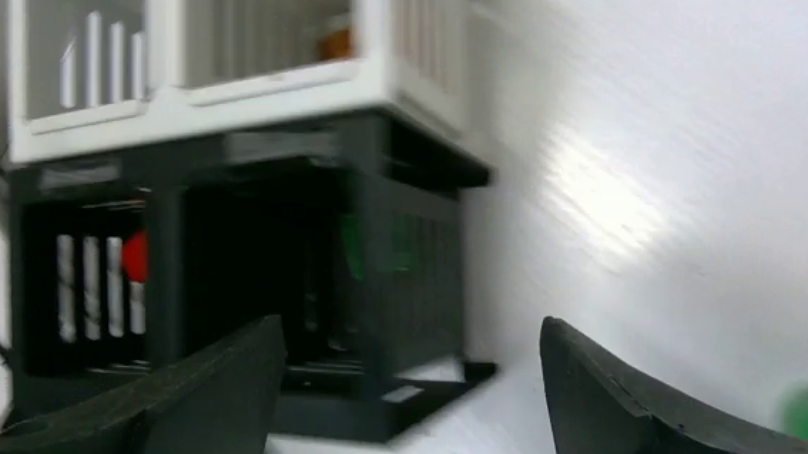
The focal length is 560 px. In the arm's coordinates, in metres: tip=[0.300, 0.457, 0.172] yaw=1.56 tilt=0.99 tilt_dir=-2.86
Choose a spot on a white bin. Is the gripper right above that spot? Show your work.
White bin: pixel (157, 32)
Spot straight below the gripper: (535, 312)
Gap right in the picture ≈ -0.112 m
Gap up in the picture ≈ 0.108 m
Picture right, in the arm's axes = (cos(yaw), sin(yaw)) = (cos(1.56), sin(1.56)) = (0.011, 1.000)
Picture up, in the arm's axes = (-sin(yaw), cos(yaw)) = (-1.000, 0.011)
Move = gap right × picture right + gap up × picture up = -0.112 × (0.011, 1.000) + 0.108 × (-1.000, 0.011) = (-0.109, -0.111) m
Target = tip + move = (0.300, 0.457) + (-0.109, -0.111) = (0.191, 0.346) m
Distance to move = √((-0.109)² + (-0.111)²) = 0.156 m
Lined up (within 0.02 m)? 0.156 ≥ 0.02, so no
